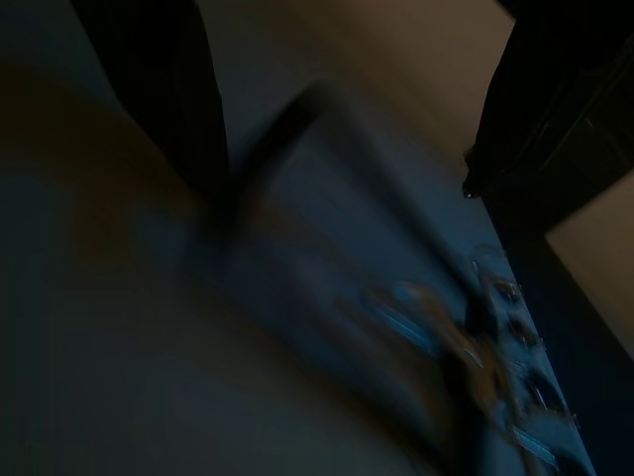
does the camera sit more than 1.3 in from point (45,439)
Yes
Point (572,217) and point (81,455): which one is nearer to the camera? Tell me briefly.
Of the two, point (572,217) and point (81,455), the one nearest the camera is point (81,455).
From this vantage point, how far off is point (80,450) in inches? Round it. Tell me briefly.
Relative to the camera, point (80,450) sits at a depth of 3 in.
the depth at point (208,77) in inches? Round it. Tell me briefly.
Point (208,77) sits 3 in from the camera.
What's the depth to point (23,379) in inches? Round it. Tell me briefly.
The depth of point (23,379) is 3 in.
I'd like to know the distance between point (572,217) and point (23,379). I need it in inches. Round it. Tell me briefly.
A string stretched from point (572,217) to point (23,379) would measure 36 in.
